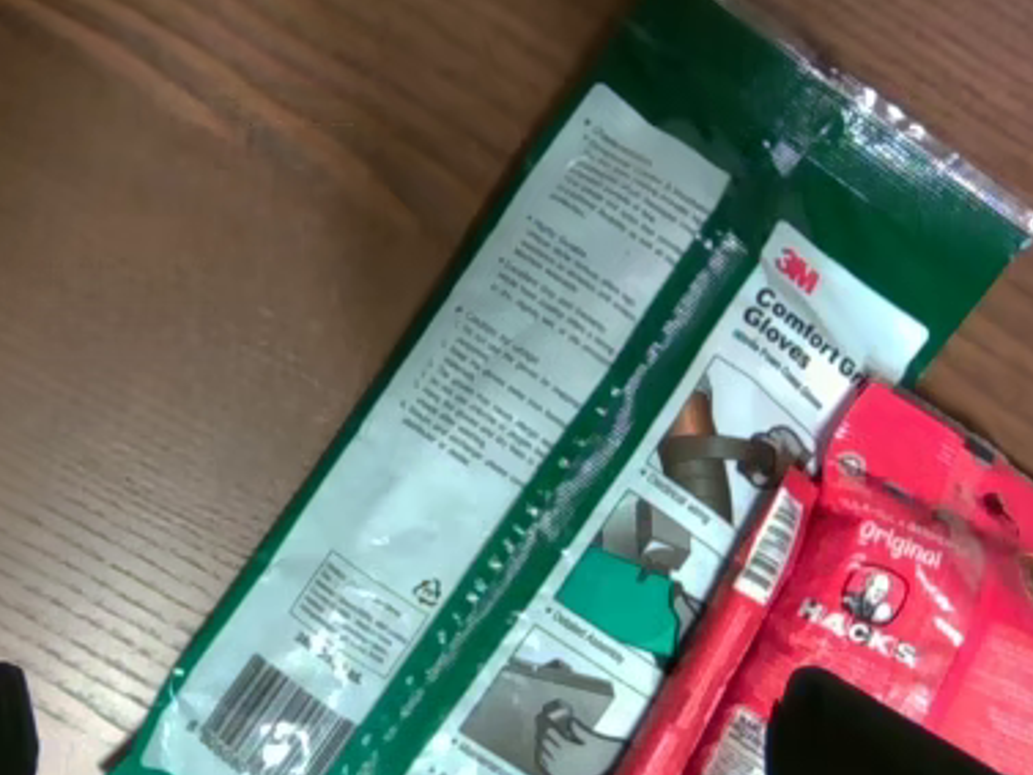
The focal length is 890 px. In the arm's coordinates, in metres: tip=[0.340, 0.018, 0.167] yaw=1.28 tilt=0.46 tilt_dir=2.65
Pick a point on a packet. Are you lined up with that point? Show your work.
Packet: at (952, 603)
Going straight down, the gripper lands at: (338, 513)
Gap right in the picture ≈ 0.173 m
Gap up in the picture ≈ -0.022 m
Picture right, in the arm's axes = (cos(yaw), sin(yaw)) = (cos(1.28), sin(1.28)) = (0.287, 0.958)
Picture up, in the arm's axes = (-sin(yaw), cos(yaw)) = (-0.958, 0.287)
Move = gap right × picture right + gap up × picture up = 0.173 × (0.287, 0.958) + (-0.022) × (-0.958, 0.287) = (0.071, 0.159) m
New position = tip + move = (0.340, 0.018) + (0.071, 0.159) = (0.411, 0.177) m
Length of the move = √(0.071² + 0.159²) = 0.174 m
Lined up (within 0.02 m)? 0.174 ≥ 0.02, so no
